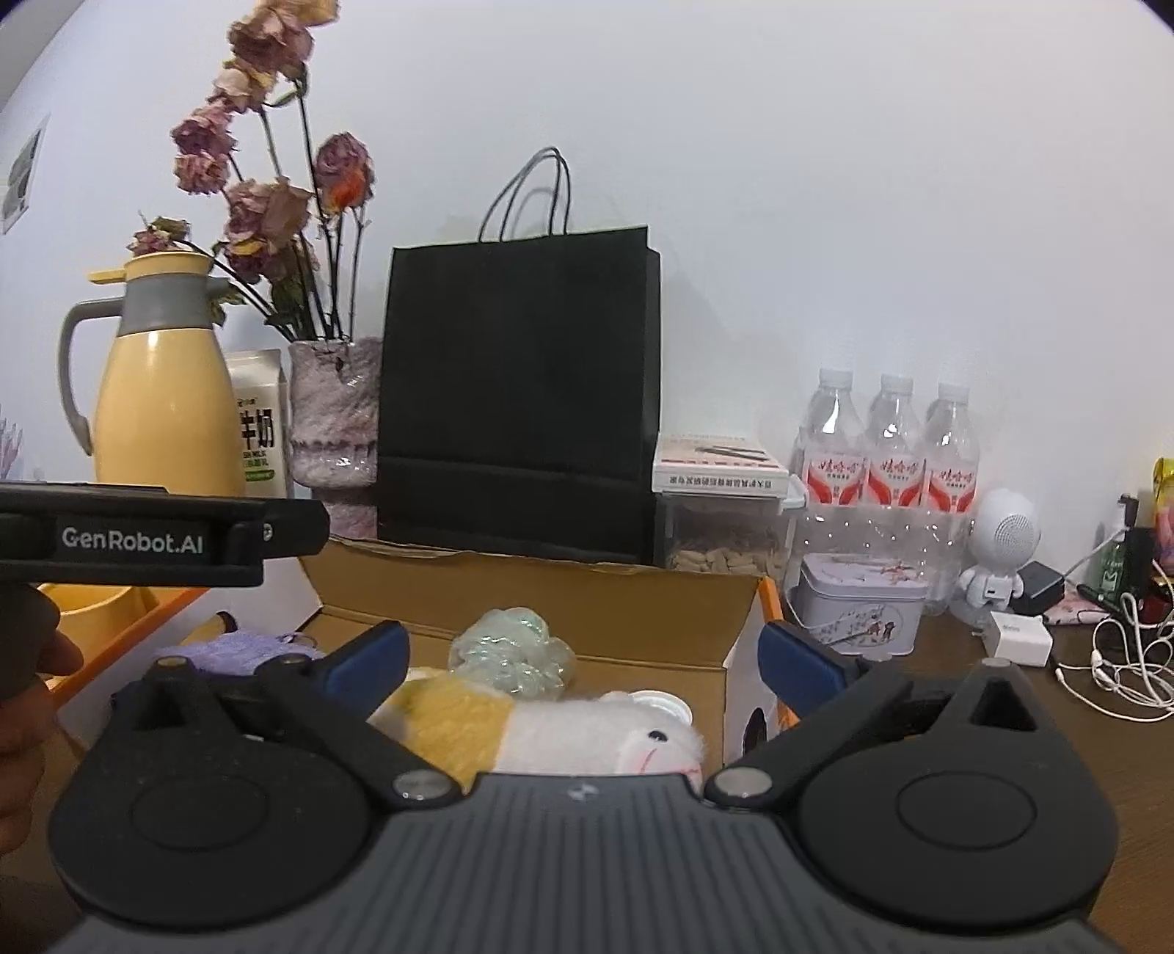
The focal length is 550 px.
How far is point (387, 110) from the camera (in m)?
0.495
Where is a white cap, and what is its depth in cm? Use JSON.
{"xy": [829, 379], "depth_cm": 45.7}
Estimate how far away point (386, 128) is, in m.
0.501
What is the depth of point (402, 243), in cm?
52.8
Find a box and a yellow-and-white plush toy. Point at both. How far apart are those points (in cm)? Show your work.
Box: at (727, 501), depth ≈ 39.5 cm
Yellow-and-white plush toy: at (467, 726), depth ≈ 15.2 cm
Offset across the image ≈ 15.4 cm
Depth offset = 39.5 - 15.2 = 24.3 cm
Distance = √(offset across the image² + depth offset²) = √(15.4² + 24.3²) = 28.8 cm
